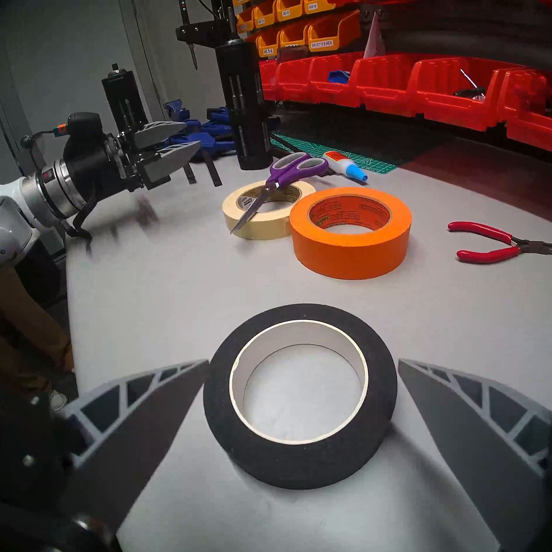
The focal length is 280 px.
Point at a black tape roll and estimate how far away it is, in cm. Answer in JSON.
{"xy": [317, 462], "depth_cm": 12.6}
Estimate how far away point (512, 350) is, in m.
0.182
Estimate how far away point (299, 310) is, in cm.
19.7
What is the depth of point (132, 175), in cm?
31.3
